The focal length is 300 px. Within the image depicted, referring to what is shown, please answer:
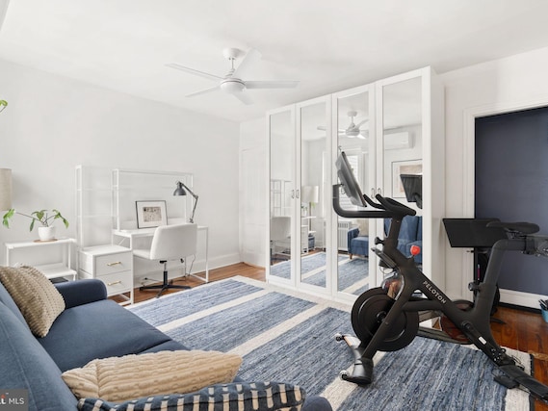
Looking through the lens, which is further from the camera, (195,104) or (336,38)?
(195,104)

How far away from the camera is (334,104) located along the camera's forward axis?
3425 millimetres

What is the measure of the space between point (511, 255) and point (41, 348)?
409 cm

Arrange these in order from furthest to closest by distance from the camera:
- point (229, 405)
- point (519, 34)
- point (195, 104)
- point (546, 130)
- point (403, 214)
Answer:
1. point (195, 104)
2. point (546, 130)
3. point (519, 34)
4. point (403, 214)
5. point (229, 405)

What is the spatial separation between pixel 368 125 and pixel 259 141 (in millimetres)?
2285

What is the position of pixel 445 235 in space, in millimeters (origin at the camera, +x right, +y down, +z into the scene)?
(1880, 328, 3284)

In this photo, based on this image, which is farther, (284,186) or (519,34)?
(284,186)

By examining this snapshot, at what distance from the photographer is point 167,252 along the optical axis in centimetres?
340

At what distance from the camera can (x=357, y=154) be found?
128 inches

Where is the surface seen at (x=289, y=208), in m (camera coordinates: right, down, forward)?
(0.20, 0.04, 3.88)

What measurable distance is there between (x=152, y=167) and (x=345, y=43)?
2942 millimetres

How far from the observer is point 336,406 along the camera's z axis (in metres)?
1.71

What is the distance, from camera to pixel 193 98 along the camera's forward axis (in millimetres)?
4081

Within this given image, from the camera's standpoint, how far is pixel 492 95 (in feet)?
9.90

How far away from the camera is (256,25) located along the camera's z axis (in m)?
2.33

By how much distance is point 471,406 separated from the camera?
1.72m

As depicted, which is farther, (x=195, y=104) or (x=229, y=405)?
(x=195, y=104)

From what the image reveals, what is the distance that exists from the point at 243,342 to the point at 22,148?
299 centimetres

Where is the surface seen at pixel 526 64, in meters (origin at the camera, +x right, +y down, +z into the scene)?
(2.39, -1.34, 2.84)

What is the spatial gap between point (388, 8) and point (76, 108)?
339 centimetres

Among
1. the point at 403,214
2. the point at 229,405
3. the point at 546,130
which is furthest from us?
the point at 546,130

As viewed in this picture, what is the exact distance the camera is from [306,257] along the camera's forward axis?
12.3 ft

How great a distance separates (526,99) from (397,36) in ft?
4.79
